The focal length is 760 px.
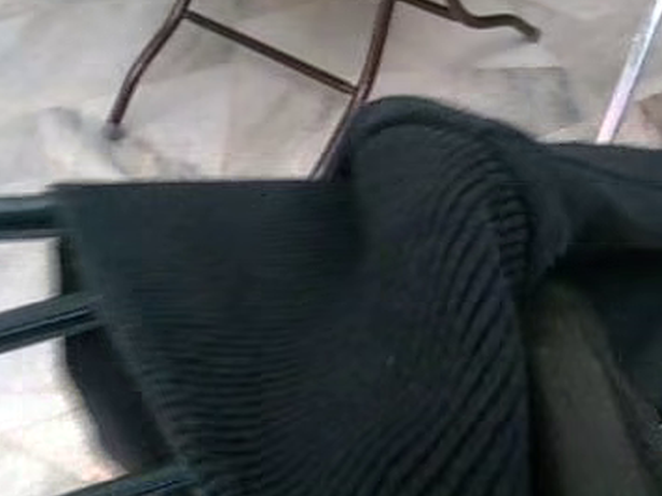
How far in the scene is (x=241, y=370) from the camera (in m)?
0.066

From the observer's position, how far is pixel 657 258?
3.97 inches

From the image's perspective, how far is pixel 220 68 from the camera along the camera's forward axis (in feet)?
4.224

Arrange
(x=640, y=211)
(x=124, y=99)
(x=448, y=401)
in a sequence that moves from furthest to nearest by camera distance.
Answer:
(x=124, y=99) > (x=640, y=211) > (x=448, y=401)

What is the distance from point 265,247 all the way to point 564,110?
3.752 feet

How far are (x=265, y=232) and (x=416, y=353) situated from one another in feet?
0.078

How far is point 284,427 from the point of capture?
63mm

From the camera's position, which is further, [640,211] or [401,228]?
[640,211]

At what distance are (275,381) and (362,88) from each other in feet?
3.197

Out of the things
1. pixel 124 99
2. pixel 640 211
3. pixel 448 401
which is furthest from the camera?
pixel 124 99

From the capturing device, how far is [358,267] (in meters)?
0.072

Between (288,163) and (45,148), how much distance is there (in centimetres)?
40.5

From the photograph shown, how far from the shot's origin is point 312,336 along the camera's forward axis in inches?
2.68

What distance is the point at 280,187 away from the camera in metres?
0.085

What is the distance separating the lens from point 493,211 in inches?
2.76

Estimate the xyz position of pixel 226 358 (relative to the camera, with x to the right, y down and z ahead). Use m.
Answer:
(-0.009, 0.010, 0.067)

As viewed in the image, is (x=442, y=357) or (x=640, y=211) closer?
(x=442, y=357)

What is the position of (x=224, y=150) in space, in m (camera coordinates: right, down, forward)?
(-0.161, -0.149, 1.163)

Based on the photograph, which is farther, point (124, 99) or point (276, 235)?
point (124, 99)

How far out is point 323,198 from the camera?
0.266 feet

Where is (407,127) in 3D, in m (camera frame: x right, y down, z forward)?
(0.008, -0.013, 0.080)

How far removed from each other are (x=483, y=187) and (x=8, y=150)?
50.99 inches

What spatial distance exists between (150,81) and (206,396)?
129.4 cm
